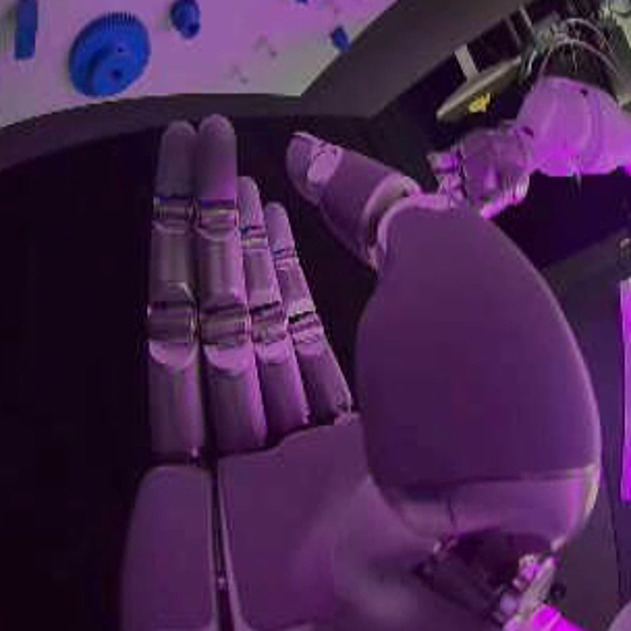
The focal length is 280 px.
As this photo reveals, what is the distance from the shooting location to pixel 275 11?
196mm

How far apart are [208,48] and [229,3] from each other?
0.045m

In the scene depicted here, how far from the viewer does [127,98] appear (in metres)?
0.193

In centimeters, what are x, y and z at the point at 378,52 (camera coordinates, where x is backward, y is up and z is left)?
(-36.8, 34.6, -9.6)

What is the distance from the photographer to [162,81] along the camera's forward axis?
20.2 centimetres

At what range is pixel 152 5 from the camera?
0.414ft

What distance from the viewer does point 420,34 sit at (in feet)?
1.180

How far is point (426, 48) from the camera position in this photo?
16.67 inches

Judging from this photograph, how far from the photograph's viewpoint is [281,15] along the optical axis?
0.204 meters

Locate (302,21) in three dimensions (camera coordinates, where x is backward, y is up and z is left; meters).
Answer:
(-0.225, 0.241, 0.024)

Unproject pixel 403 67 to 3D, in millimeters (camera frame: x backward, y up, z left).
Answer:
(-469, 416, -176)

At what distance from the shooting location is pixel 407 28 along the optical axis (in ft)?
1.062

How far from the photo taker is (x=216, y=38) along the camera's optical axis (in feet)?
0.628
